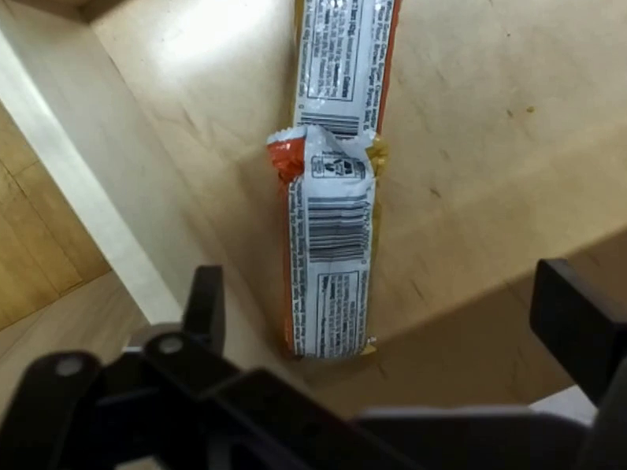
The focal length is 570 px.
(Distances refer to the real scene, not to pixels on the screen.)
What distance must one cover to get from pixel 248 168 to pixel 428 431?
0.654 feet

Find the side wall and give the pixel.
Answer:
(92, 124)

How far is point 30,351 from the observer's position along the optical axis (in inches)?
28.41

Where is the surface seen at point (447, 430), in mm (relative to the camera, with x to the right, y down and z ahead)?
(21, 31, 94)

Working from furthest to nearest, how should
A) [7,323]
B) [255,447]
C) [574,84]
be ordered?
[7,323] → [574,84] → [255,447]

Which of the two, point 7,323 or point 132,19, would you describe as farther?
point 7,323

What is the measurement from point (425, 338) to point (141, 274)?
16.4 centimetres

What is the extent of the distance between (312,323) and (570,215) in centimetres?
13.5

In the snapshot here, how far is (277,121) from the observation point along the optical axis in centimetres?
26.9

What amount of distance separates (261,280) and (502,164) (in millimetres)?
129

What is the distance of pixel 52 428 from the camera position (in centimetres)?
8.7

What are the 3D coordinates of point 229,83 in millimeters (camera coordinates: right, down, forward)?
(-39, -70, 263)

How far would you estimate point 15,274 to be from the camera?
40.82 inches

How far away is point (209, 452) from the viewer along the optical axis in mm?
97

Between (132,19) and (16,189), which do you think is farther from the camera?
(16,189)

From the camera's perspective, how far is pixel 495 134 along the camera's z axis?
0.895 feet

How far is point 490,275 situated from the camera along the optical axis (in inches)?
11.58

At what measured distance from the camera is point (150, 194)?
226mm
